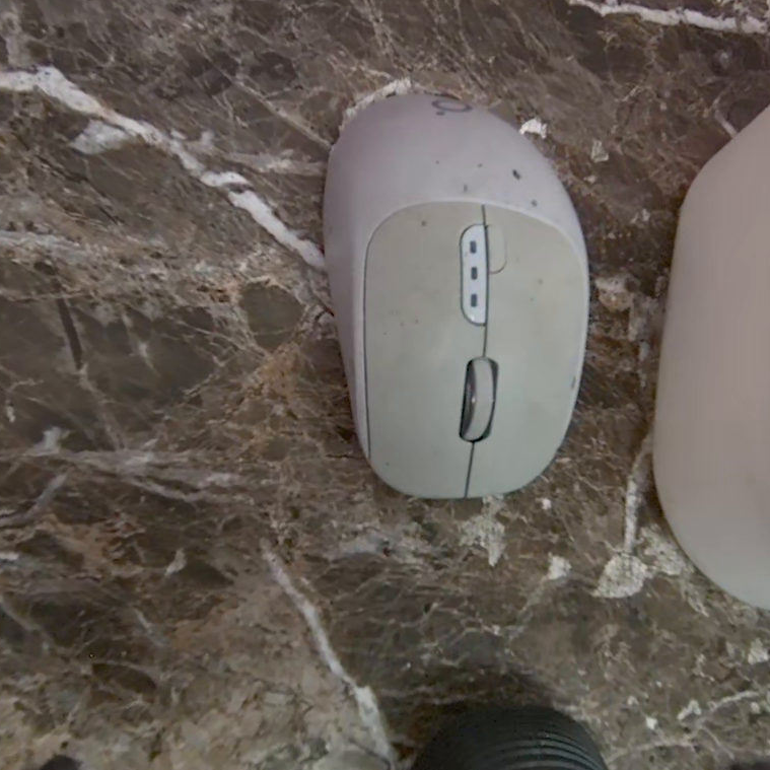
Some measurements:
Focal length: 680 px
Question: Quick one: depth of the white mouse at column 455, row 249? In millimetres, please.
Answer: Seen from the camera, the white mouse at column 455, row 249 lies at a depth of 159 mm.

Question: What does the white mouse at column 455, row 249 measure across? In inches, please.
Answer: The white mouse at column 455, row 249 is approximately 2.5 in in width.

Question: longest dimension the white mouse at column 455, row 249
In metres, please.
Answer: A ruler laid along the white mouse at column 455, row 249 would read about 0.099 m.

